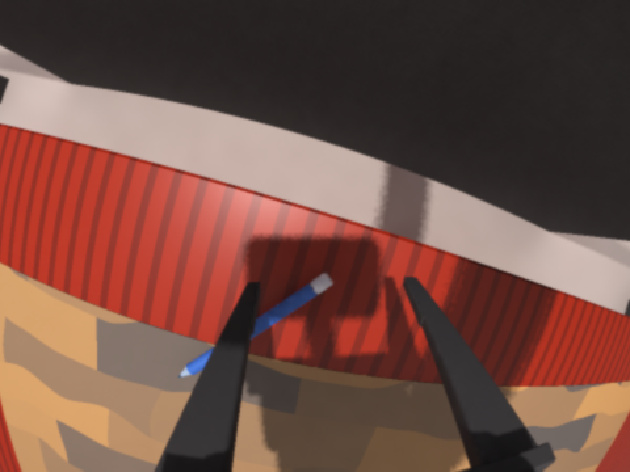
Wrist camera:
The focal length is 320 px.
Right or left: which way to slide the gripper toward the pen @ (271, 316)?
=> left
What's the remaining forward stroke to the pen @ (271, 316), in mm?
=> approx. 20 mm
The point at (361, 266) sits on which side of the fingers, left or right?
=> right
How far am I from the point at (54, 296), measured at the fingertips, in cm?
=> approx. 18.7 cm
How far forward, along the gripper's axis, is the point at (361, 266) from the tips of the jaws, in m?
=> approx. 0.040 m
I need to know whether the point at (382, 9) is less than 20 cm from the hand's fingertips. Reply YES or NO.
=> NO
